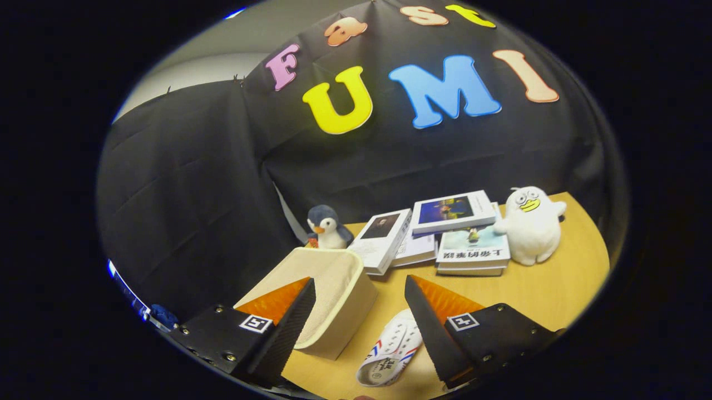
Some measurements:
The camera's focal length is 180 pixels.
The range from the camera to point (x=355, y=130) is 73.6 centimetres.
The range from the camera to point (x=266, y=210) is 109.0 centimetres.
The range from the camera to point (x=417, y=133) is 63.5 centimetres.
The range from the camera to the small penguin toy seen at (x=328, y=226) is 57.6 centimetres.
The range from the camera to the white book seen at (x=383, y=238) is 53.8 centimetres.
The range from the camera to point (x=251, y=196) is 101.0 centimetres.
